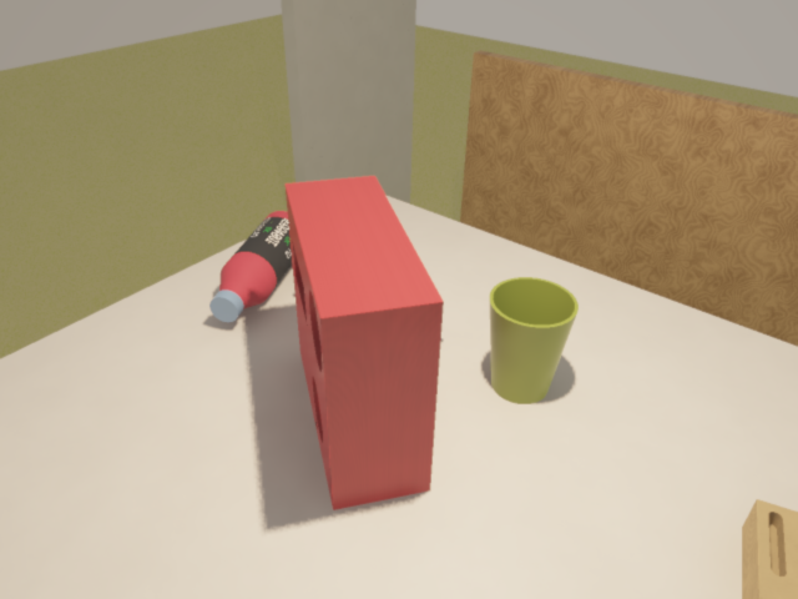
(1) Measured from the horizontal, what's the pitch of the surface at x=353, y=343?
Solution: 90°
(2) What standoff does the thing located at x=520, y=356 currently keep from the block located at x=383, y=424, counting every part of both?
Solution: 78 mm
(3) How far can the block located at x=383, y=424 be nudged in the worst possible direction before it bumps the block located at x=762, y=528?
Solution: 219 mm
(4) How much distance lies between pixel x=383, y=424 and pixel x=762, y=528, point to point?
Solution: 263 mm
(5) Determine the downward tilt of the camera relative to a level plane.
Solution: 35°
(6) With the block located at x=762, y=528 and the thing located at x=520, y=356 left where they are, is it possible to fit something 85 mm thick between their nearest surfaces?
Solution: yes
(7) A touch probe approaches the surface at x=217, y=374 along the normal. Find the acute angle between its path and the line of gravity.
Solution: 0°
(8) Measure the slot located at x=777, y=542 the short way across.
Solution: 9 mm
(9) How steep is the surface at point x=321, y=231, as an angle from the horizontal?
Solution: 0°
